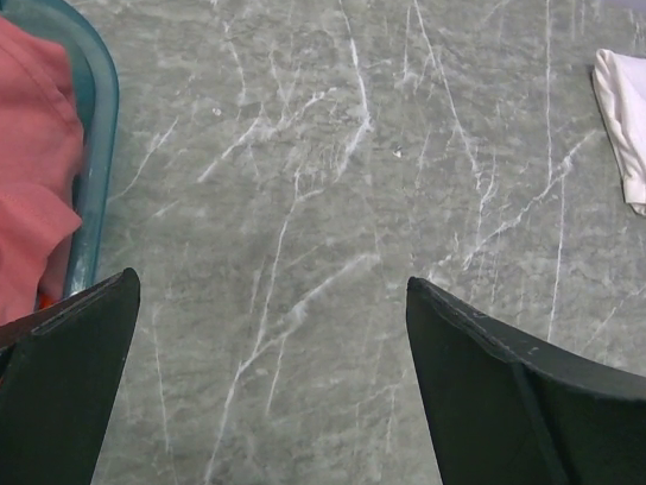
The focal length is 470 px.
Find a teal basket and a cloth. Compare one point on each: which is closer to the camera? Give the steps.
Teal basket: pixel (25, 4), depth ≈ 28.3 cm
Cloth: pixel (632, 87), depth ≈ 55.8 cm
Compare the depths: 28.3 < 55.8
Closer to the camera: teal basket
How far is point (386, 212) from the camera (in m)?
0.43
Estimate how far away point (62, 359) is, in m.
0.10
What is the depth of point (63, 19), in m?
0.28
